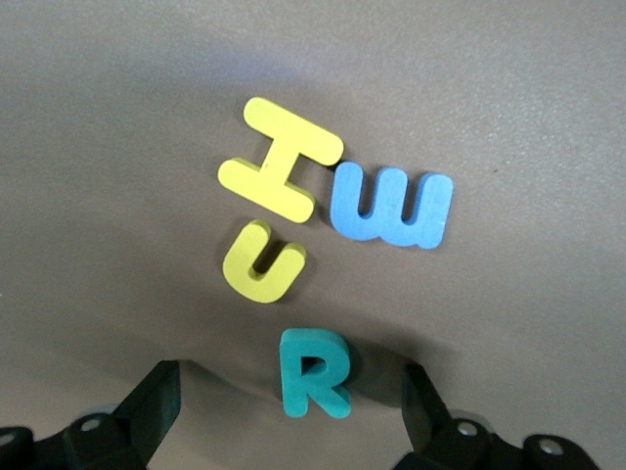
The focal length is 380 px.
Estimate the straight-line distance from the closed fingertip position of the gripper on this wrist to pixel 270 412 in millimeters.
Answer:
17

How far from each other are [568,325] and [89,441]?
0.503 ft

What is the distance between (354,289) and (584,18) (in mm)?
105

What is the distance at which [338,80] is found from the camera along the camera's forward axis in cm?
11.5

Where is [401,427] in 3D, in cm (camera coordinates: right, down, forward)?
(3.4, 7.4, 14.9)

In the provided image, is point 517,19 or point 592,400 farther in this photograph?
point 592,400

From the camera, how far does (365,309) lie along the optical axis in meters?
0.135

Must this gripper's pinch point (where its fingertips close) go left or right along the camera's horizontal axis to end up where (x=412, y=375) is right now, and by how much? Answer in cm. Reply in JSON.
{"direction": "right", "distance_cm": 4.5}

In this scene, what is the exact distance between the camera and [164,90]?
0.118 meters

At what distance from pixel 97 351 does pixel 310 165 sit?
0.361ft

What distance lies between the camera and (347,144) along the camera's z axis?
12.0cm

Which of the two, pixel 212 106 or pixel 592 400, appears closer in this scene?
pixel 212 106

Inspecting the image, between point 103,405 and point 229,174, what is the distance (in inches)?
4.45

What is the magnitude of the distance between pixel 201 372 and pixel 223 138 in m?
0.089

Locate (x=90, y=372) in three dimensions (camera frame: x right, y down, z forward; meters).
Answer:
(-0.090, 0.053, 0.150)

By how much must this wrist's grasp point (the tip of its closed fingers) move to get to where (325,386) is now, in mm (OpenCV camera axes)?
(14, -10, -29)

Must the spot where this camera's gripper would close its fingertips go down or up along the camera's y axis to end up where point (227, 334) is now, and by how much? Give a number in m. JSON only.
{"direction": "up", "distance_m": 0.027}

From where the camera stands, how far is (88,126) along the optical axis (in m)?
0.123

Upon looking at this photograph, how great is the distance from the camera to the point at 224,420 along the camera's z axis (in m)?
0.153

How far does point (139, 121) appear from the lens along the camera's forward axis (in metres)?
0.121

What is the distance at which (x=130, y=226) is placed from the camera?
5.19 inches

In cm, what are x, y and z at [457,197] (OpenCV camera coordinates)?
(4.6, -1.4, 12.2)

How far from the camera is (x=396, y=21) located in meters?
0.109

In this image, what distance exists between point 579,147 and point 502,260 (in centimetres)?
4.2
